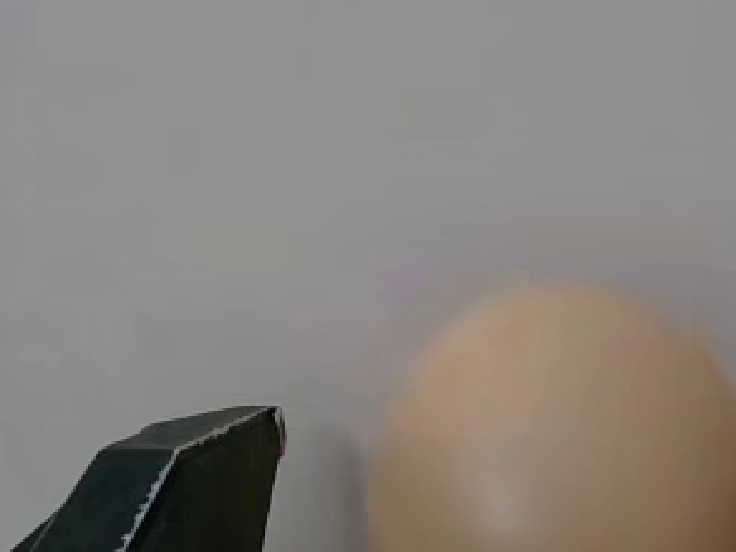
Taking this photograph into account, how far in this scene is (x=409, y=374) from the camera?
0.123 metres

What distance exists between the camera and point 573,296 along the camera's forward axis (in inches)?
4.02

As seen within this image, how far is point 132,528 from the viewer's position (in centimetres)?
6.8

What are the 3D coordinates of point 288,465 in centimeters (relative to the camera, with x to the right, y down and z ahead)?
(-0.9, 2.2, 11.8)

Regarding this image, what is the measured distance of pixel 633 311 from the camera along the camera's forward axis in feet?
0.329

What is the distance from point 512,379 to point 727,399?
0.075 feet

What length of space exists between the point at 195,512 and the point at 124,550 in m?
0.010

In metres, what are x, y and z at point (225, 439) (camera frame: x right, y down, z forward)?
(-0.012, 0.014, 0.086)

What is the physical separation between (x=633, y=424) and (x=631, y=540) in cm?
1.1

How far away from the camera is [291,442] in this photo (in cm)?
12.0

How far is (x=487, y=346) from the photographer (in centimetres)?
9.9

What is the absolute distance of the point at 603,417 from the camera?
0.087 m

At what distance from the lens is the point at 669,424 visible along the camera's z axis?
0.088 meters

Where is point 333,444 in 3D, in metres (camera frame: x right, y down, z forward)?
(-0.004, 0.020, 0.119)

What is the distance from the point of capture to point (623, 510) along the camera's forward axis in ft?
0.274
